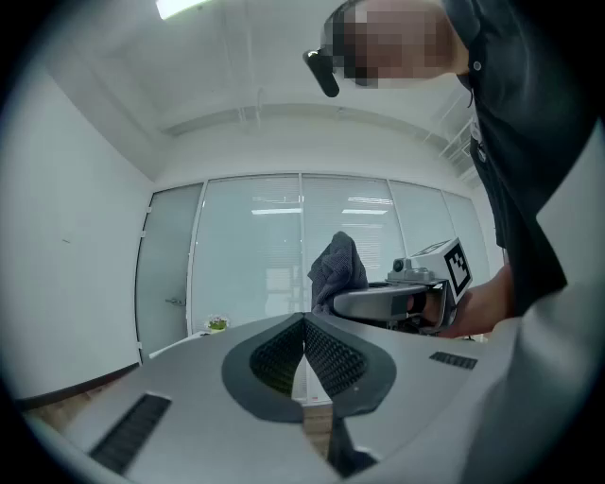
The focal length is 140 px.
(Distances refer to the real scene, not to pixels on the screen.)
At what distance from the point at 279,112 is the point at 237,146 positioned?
89.0 centimetres

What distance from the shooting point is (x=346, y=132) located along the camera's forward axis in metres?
1.69

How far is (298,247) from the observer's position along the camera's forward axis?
1.26 m

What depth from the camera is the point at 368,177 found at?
58.12 inches

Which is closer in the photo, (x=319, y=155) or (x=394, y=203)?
(x=394, y=203)

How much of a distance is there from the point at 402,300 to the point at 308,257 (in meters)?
1.12

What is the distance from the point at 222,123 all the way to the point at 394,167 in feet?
8.60

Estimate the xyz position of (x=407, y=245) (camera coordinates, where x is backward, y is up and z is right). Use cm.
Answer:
(-128.0, -2.5, 110.1)

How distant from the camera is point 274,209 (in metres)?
1.35

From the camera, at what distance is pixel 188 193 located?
54.08 inches

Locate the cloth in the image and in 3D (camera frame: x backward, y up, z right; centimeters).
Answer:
[337, 270], at (-13.9, -2.8, 3.5)

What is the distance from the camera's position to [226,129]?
5.390 ft

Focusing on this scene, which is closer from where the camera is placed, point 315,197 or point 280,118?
point 315,197

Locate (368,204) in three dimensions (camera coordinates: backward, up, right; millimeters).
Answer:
(-1393, 403, 700)

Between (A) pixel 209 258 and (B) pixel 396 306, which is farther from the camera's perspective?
(A) pixel 209 258

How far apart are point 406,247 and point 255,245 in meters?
1.49

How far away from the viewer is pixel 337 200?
1391 millimetres

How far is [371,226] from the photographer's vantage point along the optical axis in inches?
52.25
